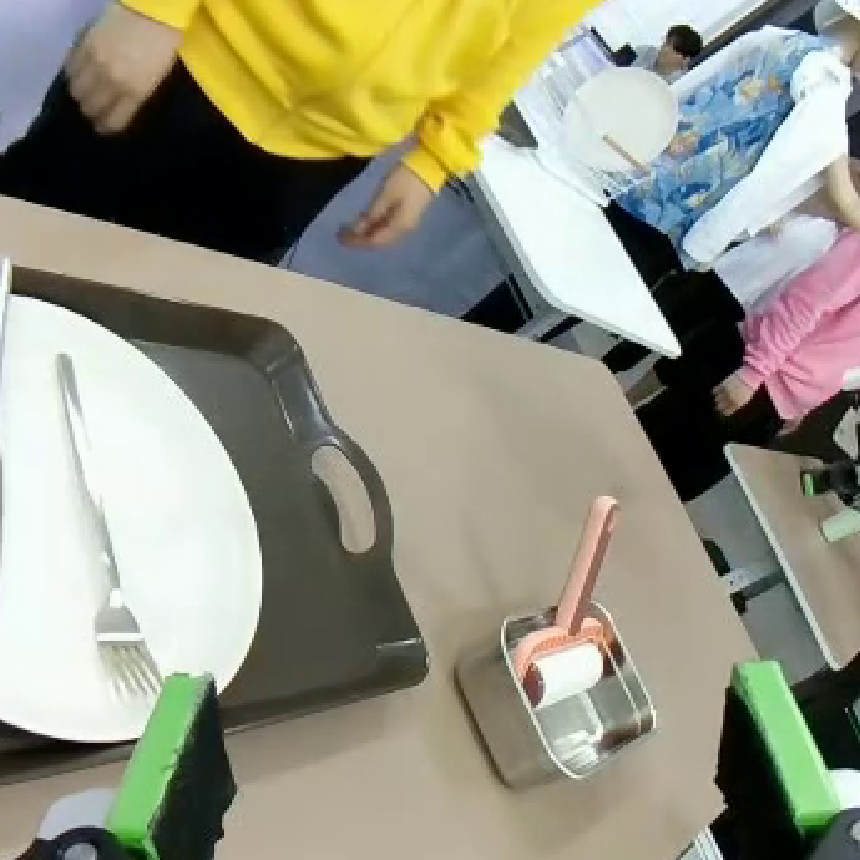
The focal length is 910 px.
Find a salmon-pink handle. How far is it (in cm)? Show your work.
Location: (604, 512)
Opposite edges: (564, 634), (610, 497)
Size in the image = √((610 - 564)² + (634 - 497)²) = 145 px
Actual size ≈ 11.0 cm
Depth = focal length × actual size / size in the image = 910 × 11.0 / 145 = 69.0 cm
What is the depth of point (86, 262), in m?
0.566
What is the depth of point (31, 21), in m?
2.070
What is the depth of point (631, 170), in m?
2.047
